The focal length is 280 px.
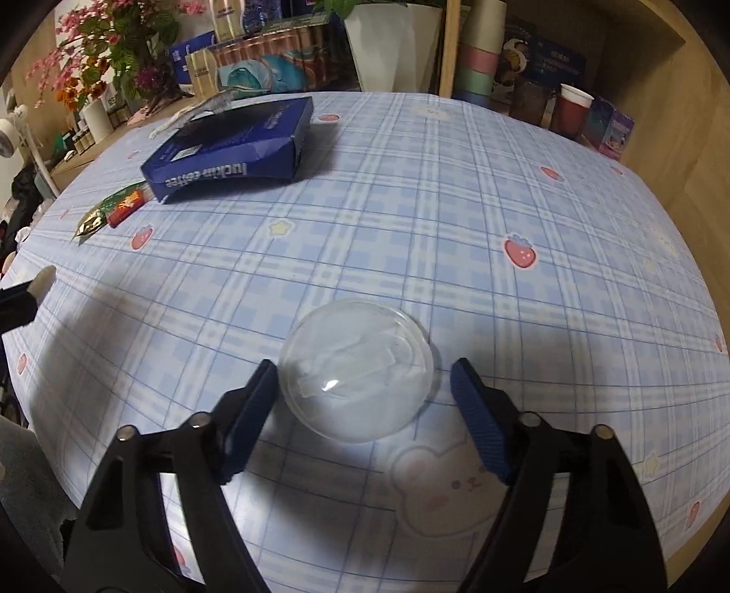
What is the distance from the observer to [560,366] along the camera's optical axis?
121mm

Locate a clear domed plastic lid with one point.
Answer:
(358, 370)

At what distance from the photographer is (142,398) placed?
0.359 ft

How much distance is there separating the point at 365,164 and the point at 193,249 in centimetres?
15.4

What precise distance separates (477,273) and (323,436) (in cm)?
12.1

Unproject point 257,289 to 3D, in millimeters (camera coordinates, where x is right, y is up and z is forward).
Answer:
(-61, 1, 150)

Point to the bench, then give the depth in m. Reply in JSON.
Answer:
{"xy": [456, 192], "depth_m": 0.202}

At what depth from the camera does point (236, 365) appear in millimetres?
125

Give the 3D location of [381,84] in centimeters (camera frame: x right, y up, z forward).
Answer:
(2.6, 35.3, 38.1)

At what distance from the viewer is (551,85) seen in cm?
41.9

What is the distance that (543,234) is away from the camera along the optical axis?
178mm

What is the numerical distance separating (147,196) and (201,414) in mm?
263

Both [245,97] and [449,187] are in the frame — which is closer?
[449,187]

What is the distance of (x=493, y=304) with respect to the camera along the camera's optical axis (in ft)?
0.47

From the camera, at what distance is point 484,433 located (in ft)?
0.25

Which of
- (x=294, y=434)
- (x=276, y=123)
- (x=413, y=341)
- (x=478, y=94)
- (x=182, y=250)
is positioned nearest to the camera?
(x=294, y=434)

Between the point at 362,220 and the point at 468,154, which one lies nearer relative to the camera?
the point at 362,220

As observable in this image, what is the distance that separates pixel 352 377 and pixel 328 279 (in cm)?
5.7

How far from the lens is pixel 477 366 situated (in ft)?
0.41
